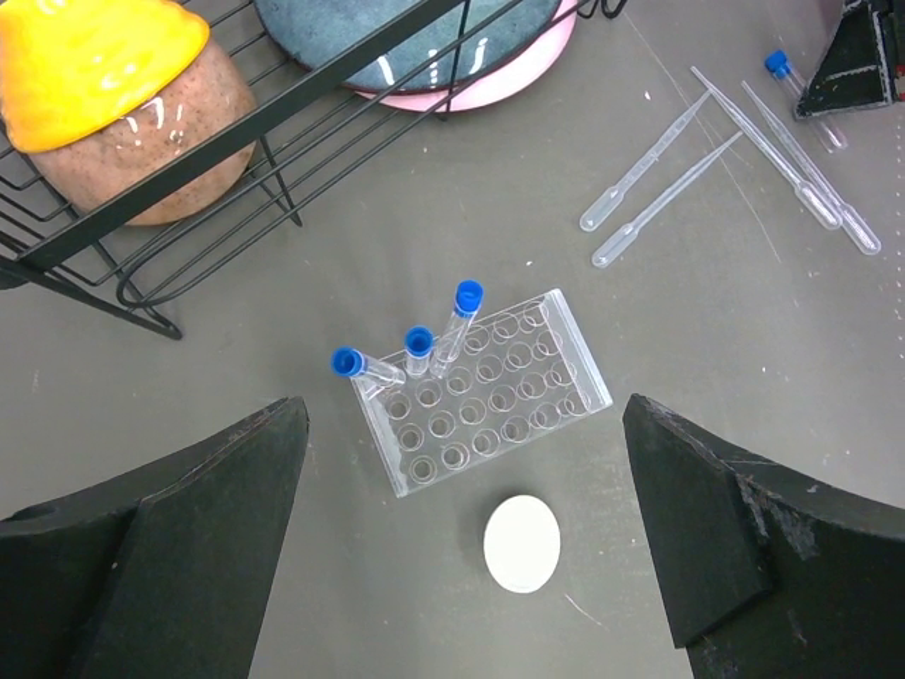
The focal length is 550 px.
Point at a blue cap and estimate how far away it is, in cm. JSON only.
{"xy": [470, 293], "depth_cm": 27.0}
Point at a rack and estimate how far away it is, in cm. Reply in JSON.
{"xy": [64, 251], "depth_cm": 19.9}
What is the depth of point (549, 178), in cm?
38.0
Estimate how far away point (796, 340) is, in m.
0.37
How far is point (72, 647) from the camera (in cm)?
6.6
